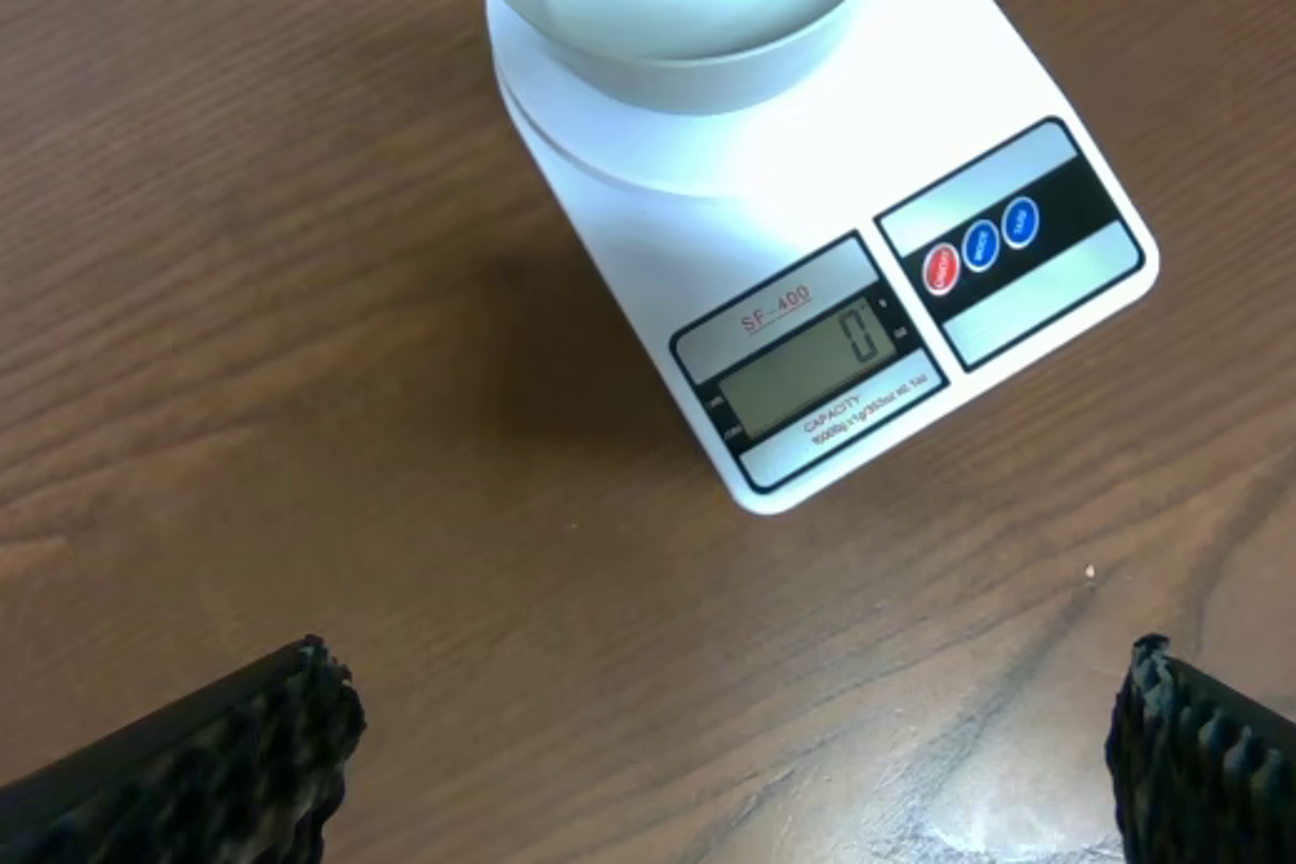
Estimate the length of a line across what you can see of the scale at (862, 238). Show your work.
Physical size ≈ 15.0 cm
Edge pixels: (602, 273), (1011, 27)
Size in the image = sqrt((1011 - 602)^2 + (273 - 27)^2) = 477 px
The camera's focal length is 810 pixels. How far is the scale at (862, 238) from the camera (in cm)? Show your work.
Distance from the camera = focal length * physical size / size in the image = 810 * 15.0 / 477 = 25.5 cm
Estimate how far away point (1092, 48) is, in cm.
27.6
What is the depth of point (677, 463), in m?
0.26
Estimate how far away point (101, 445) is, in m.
0.27
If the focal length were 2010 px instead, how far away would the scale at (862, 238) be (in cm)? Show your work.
Distance from the camera = focal length * physical size / size in the image = 2010 * 15.0 / 477 = 63.2 cm
